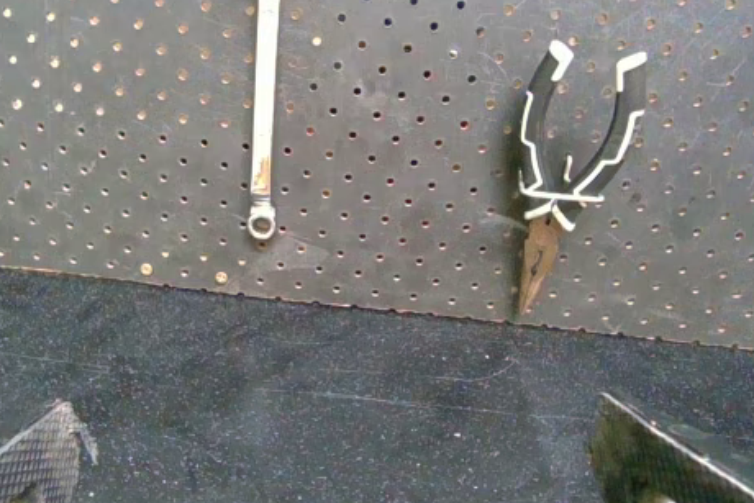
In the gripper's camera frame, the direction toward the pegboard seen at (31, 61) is up.
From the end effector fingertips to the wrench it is 246 millimeters.
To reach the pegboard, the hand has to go left.
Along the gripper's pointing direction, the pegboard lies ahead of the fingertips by 248 millimeters.
